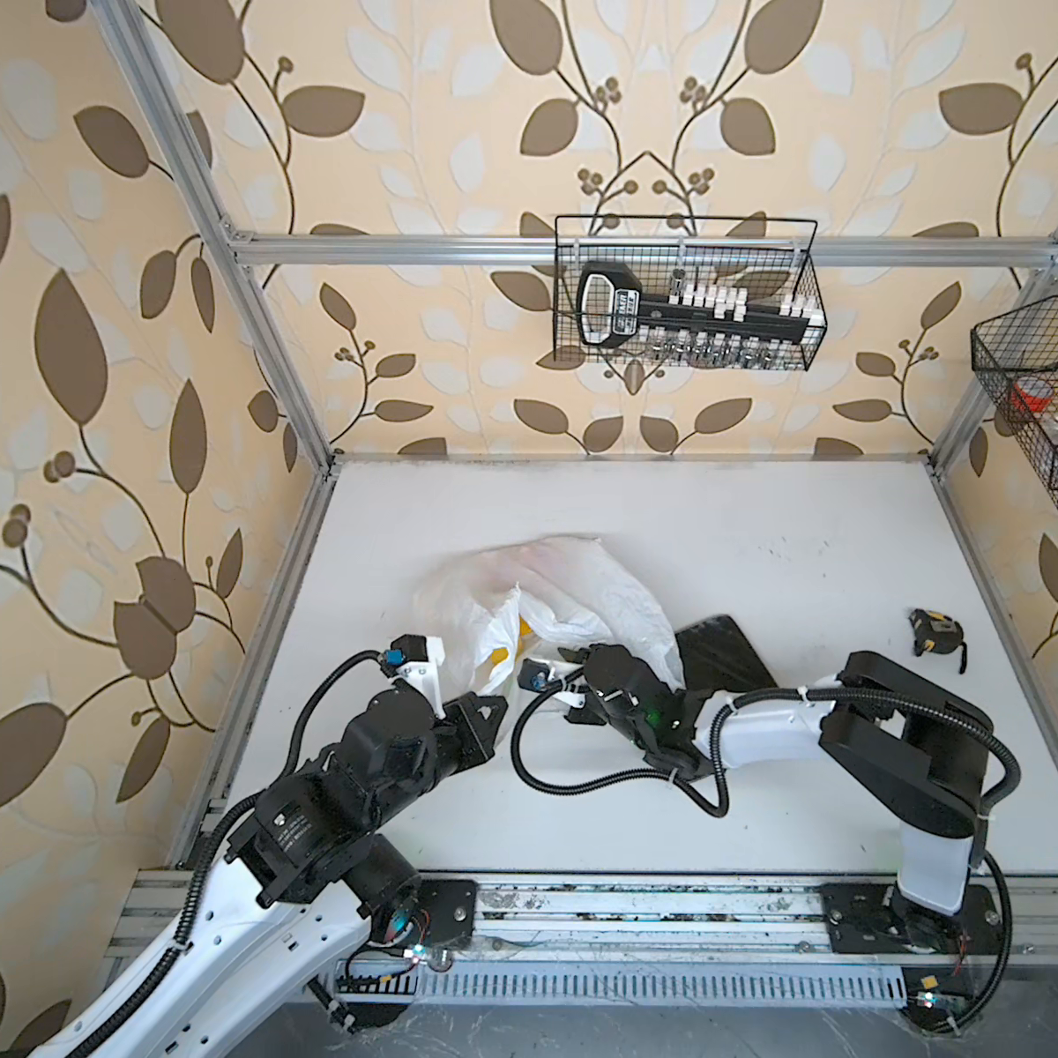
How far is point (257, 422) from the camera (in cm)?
106.0
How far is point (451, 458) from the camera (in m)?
1.268
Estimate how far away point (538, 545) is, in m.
1.035
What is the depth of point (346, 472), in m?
1.232
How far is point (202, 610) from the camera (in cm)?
91.3
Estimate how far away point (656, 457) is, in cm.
126.6
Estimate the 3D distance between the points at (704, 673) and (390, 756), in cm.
53.8
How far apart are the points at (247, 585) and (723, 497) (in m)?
0.817
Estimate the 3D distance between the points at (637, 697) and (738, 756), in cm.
11.3
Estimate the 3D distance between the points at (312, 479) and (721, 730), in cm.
97.5
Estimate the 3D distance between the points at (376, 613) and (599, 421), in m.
0.516
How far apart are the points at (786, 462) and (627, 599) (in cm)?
54.4
